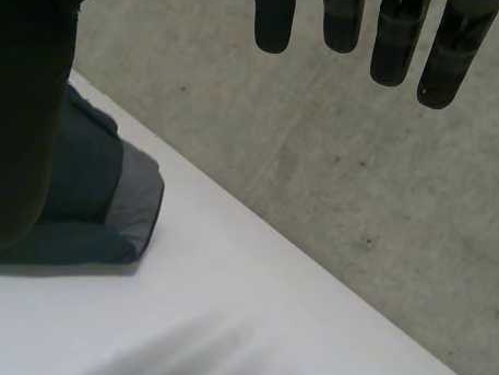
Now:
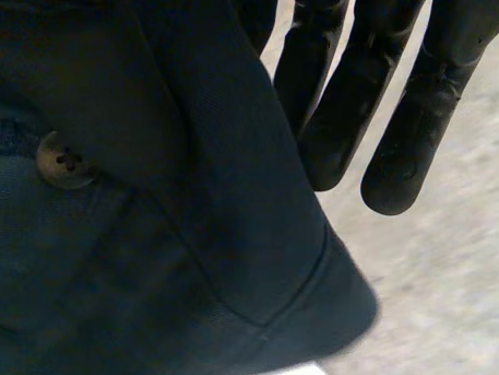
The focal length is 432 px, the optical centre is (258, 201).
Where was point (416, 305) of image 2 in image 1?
[370, 177]
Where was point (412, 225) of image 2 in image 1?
[365, 110]
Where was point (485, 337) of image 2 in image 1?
[425, 196]
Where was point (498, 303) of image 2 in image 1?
[435, 167]
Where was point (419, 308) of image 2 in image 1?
[373, 179]
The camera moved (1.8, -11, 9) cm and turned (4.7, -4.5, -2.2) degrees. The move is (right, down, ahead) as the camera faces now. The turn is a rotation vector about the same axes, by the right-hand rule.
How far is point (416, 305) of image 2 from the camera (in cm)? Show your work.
Same point in image 1: (370, 177)
Lens distortion: small
Without the rotation = (370, 177) rotated by (-4.7, 4.5, 2.2) degrees = (407, 217)
Parallax in y = 217 - 305 = -88 px
Pixels from centre = 217 - 201 = 16 px
Depth = (focal length * move down - pixels from centre * move ahead) / parallax = (432 * (-11) - 16 * 9) / (-88) = (-4752 - 144) / (-88) = -4896 / (-88) = 55.6 cm
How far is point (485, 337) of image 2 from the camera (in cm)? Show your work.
Same point in image 1: (425, 196)
Lens distortion: small
Without the rotation = (425, 196) rotated by (-4.7, 4.5, 2.2) degrees = (465, 239)
Parallax in y = 239 - 337 = -98 px
Pixels from centre = 239 - 201 = 38 px
Depth = (focal length * move down - pixels from centre * move ahead) / parallax = (432 * (-11) - 38 * 9) / (-98) = (-4752 - 342) / (-98) = -5094 / (-98) = 52.0 cm
